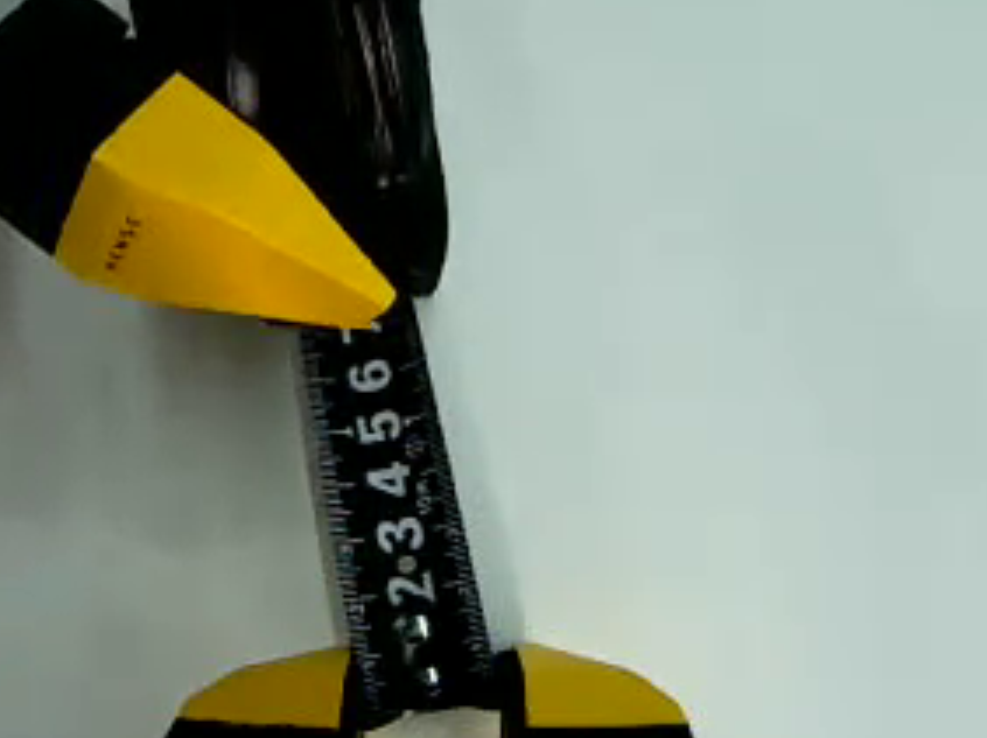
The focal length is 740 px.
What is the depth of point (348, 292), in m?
0.107
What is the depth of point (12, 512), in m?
0.140
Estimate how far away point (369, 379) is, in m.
0.121
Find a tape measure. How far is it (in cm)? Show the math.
Position in the image: (400, 561)
Edge pixels: (326, 523), (457, 503)
Size in the image = √((457 - 326)² + (523 - 503)²) = 133 px
Real size ≈ 2.1 cm
Depth = focal length · real size / size in the image = 740 · 2.1 / 133 = 11.7 cm
